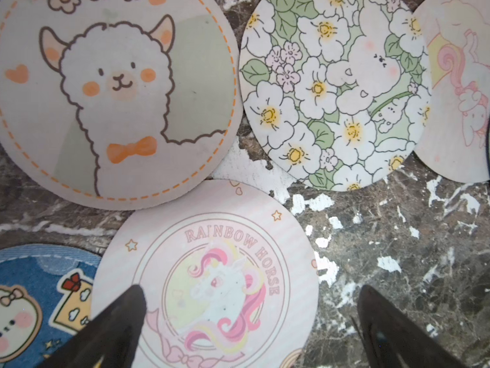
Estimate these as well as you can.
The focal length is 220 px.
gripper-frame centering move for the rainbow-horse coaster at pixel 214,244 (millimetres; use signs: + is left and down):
(30, 41)
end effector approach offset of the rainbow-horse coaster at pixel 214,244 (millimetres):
71
